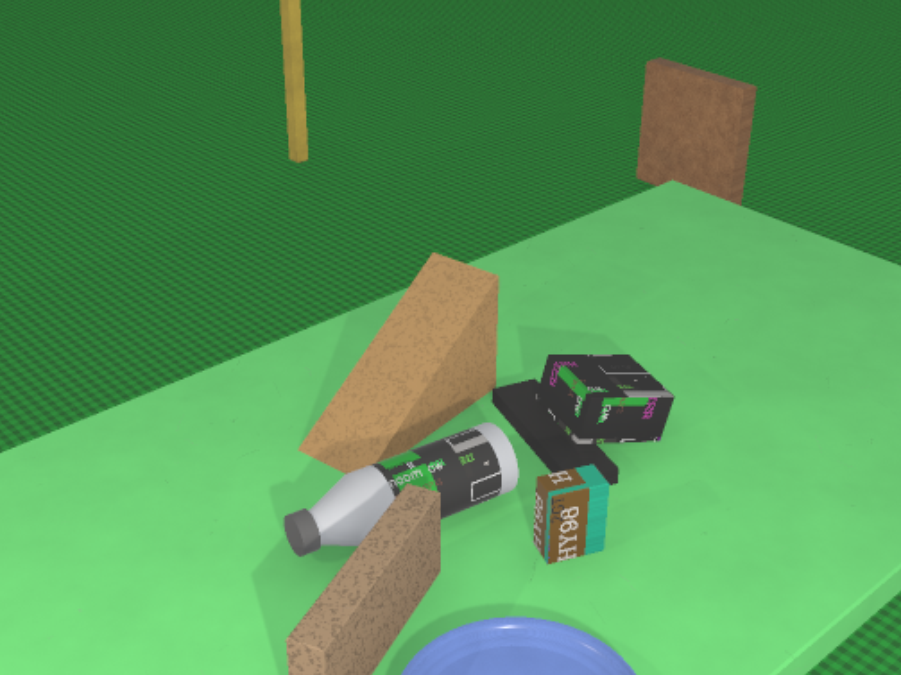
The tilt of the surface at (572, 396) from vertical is 14°.
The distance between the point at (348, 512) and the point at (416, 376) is 166 mm.
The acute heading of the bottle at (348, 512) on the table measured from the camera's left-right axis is 33°.
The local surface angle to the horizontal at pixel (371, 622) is 90°.
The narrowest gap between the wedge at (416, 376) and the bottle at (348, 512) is 37 mm.
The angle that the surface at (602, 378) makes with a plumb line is 77°.
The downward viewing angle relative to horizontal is 30°.
